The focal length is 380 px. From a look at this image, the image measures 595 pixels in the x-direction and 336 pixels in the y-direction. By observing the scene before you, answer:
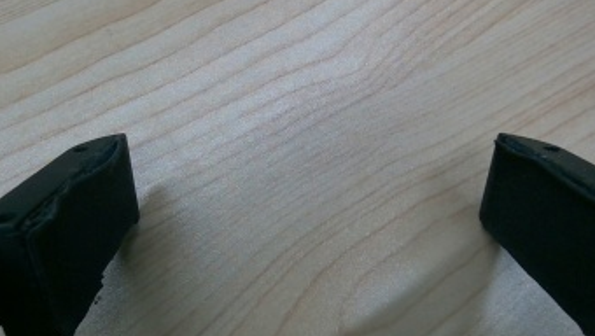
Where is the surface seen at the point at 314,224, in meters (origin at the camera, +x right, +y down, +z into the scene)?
(0.004, 0.014, 0.098)

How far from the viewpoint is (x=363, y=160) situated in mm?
105

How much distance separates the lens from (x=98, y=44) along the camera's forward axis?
4.50 inches

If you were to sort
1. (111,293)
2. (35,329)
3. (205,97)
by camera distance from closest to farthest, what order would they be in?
1. (35,329)
2. (111,293)
3. (205,97)

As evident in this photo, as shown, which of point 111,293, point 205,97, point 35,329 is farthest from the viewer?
point 205,97

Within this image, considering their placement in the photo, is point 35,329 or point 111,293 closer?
point 35,329

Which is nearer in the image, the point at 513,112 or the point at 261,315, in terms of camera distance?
the point at 261,315

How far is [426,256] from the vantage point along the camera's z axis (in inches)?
3.79

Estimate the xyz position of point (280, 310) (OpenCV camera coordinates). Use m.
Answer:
(-0.004, 0.033, 0.089)

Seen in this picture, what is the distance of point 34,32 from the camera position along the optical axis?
0.376 ft

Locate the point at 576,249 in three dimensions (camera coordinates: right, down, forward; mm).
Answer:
(47, 14, 65)

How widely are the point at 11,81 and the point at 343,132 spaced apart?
0.10 metres

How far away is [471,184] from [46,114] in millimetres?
120

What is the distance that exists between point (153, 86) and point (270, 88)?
1.36 inches

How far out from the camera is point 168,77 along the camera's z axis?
4.37 inches

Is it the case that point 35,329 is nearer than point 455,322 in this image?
Yes

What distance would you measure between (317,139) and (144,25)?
2.63 inches

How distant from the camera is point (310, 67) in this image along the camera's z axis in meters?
0.12

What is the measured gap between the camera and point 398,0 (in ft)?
0.42

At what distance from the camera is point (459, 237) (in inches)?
3.88

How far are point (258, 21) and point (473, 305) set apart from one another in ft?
0.33

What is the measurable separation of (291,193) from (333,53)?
1.87 inches

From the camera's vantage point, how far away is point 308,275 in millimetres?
93
